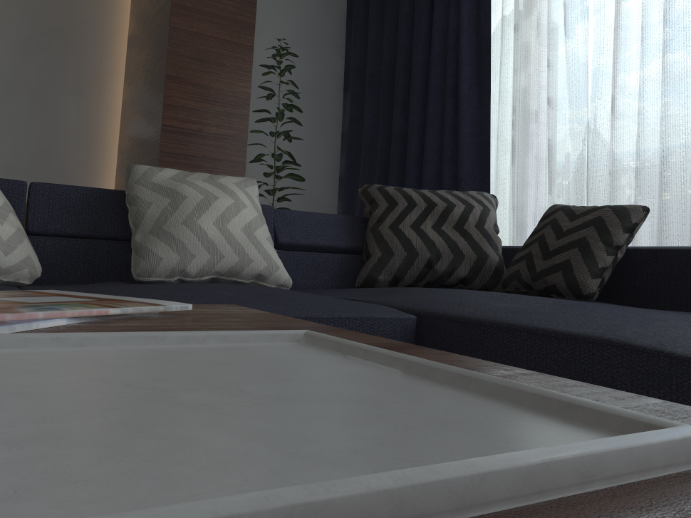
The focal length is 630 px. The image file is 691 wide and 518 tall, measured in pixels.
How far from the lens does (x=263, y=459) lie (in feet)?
0.63

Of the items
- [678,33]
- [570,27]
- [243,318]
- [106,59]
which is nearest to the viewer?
[243,318]

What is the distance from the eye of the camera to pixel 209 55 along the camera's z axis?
317 cm

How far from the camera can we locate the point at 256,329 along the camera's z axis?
22.8 inches

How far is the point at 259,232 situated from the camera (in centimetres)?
203

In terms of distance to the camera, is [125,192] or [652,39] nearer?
[125,192]

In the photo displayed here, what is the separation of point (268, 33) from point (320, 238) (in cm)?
260

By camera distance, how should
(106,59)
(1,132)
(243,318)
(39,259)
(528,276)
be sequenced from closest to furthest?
(243,318)
(39,259)
(528,276)
(1,132)
(106,59)

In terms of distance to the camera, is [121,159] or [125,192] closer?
[125,192]

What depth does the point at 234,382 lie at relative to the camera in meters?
0.31

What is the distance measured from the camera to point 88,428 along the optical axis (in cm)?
22

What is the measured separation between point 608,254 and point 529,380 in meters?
1.72

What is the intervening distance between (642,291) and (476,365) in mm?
1764

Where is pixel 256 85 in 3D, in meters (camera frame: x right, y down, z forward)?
(-0.64, -1.24, 4.42)

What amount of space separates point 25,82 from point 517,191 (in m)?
2.99

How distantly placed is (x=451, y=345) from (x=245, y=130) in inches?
84.9

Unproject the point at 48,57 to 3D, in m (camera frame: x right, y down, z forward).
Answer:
(-1.85, -1.25, 3.83)

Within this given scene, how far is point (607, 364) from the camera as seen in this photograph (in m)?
1.12

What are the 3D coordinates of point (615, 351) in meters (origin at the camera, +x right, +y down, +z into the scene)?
(0.47, 0.16, 1.11)

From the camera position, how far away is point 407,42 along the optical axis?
161 inches

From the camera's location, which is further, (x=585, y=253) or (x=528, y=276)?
(x=528, y=276)

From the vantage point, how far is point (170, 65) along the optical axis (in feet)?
10.1

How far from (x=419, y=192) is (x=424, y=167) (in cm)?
134
